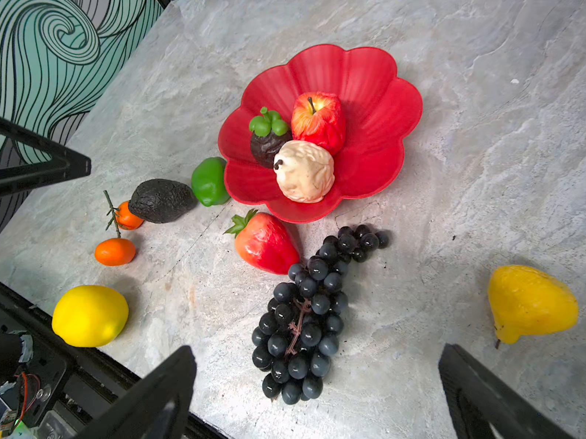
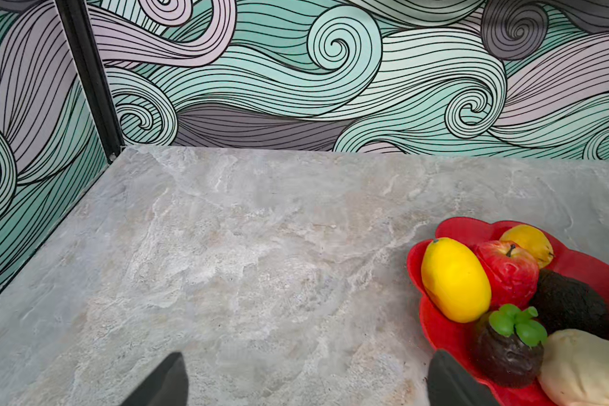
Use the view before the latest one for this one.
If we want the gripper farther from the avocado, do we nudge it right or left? right
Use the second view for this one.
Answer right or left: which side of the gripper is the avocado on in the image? right
